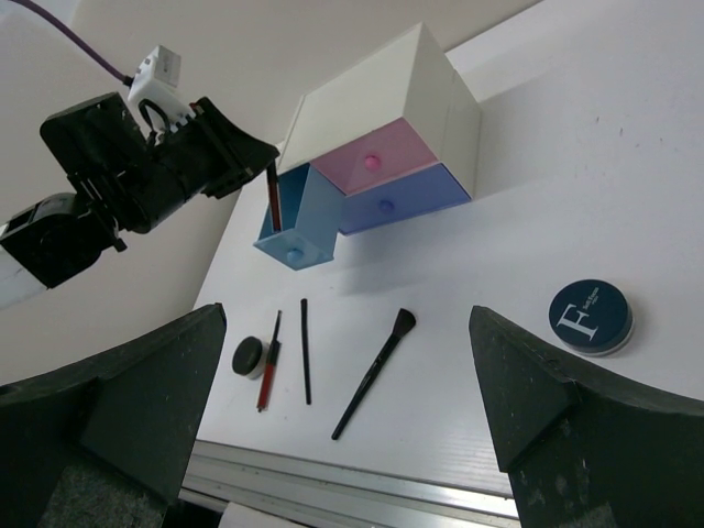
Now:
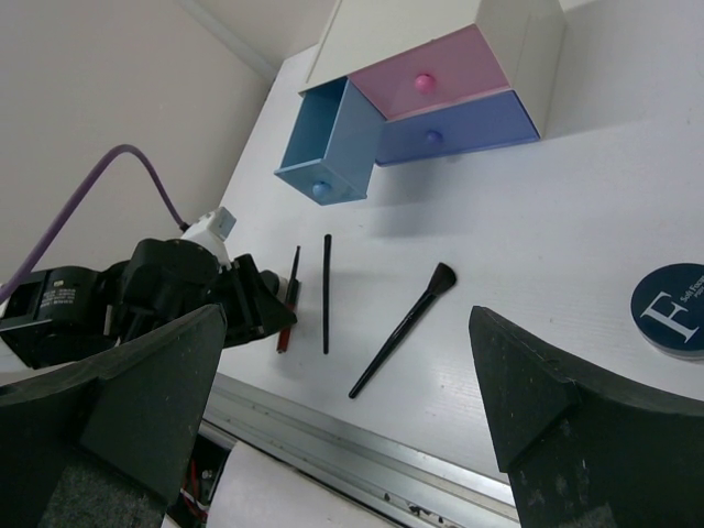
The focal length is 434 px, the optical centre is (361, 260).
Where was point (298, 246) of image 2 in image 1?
[279, 311]
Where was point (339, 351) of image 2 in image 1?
[320, 401]
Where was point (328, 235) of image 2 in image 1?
[304, 299]
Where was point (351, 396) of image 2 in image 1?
[334, 438]
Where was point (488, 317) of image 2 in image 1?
on the gripper
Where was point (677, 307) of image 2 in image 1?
[581, 314]
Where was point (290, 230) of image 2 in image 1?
[269, 299]
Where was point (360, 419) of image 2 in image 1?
[344, 458]
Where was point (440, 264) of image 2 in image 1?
[401, 310]
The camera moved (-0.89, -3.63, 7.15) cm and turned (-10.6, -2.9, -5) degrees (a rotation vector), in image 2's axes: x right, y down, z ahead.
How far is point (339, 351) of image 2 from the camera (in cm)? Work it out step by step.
In image 1: (320, 401)
Lens distortion: small
With the camera's turn undone = (320, 401) rotated by (10.6, 2.9, 5) degrees = (335, 313)
Disparity in y = 313 - 351 = -38 px
Pixels from centre = 313 - 260 = 53 px
Depth = (focal length · move down - pixels from centre · move ahead) / disparity = (434 · (-3.63) - 53 · 7.15) / (-38) = (-1575.42 - 378.95) / (-38) = -1954.37 / (-38) = 51.4 cm
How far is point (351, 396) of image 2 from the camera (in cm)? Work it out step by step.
In image 1: (334, 438)
Lens distortion: small
With the camera's turn undone = (334, 438) rotated by (10.6, 2.9, 5) degrees = (346, 348)
Disparity in y = 348 - 396 = -48 px
Pixels from centre = 348 - 260 = 88 px
Depth = (focal length · move down - pixels from centre · move ahead) / disparity = (434 · (-3.63) - 88 · 7.15) / (-48) = (-1575.42 - 629.2) / (-48) = -2204.62 / (-48) = 45.9 cm
